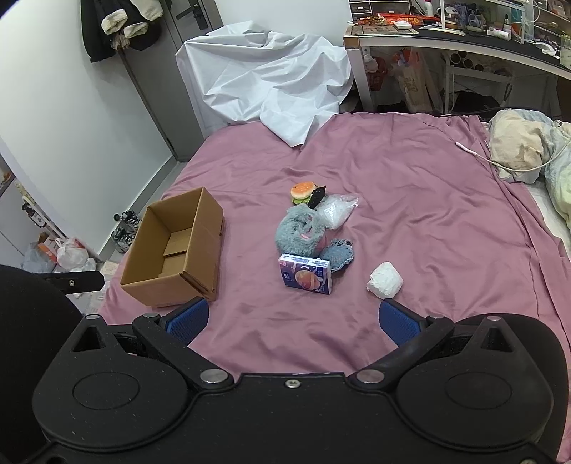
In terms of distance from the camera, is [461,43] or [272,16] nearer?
[461,43]

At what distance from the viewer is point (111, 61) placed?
3.593 feet

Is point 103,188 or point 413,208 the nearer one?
point 413,208

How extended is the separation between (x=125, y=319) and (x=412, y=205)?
0.614 m

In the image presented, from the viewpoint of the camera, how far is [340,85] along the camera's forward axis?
75.0 cm

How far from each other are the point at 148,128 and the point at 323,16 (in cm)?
133.7

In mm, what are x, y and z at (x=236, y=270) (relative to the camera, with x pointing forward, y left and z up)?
(465, 99, -63)

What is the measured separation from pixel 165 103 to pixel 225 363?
1.675 metres

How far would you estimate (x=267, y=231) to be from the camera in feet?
1.638

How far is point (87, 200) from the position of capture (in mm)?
1209

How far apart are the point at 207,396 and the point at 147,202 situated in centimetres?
183.9

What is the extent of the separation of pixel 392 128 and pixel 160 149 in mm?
1644

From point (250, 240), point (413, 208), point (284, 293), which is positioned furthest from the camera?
point (250, 240)

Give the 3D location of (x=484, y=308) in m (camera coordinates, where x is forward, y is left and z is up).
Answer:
(0.295, -0.273, -0.104)

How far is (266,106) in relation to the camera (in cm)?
79.9

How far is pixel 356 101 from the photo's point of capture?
83.3 cm

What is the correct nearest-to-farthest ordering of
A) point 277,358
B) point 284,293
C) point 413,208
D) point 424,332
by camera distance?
point 424,332 → point 277,358 → point 284,293 → point 413,208

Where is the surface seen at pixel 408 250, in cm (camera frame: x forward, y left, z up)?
(39.1, -18.1, -2.3)

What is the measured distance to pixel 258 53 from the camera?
33.14 inches

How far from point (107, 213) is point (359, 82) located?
1534 mm

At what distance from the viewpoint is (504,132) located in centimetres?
42.1

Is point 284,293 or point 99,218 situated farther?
point 99,218

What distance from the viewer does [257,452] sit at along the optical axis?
0.112 feet
